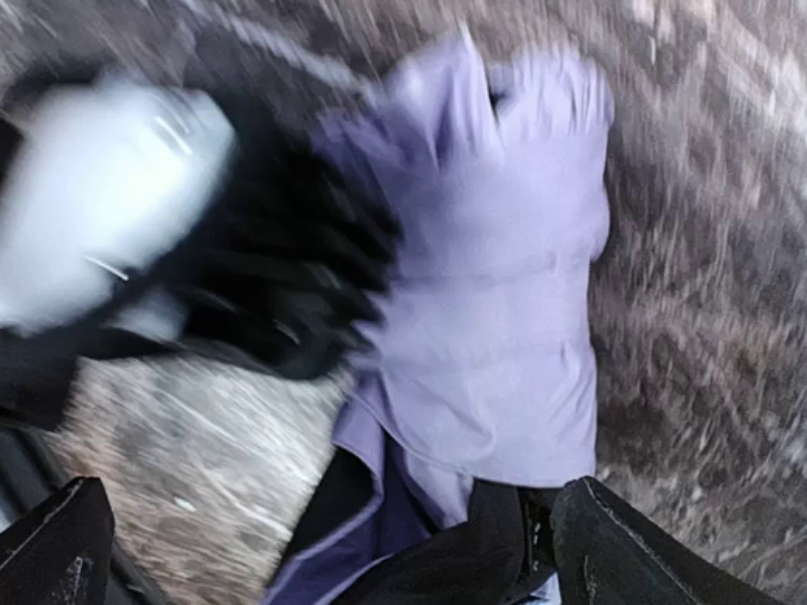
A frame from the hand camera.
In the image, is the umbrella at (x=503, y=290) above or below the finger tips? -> Above.
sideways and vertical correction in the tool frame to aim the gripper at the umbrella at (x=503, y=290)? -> Right: 4.1cm / up: 2.3cm.
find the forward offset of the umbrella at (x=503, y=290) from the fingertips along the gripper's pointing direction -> 4.6cm.
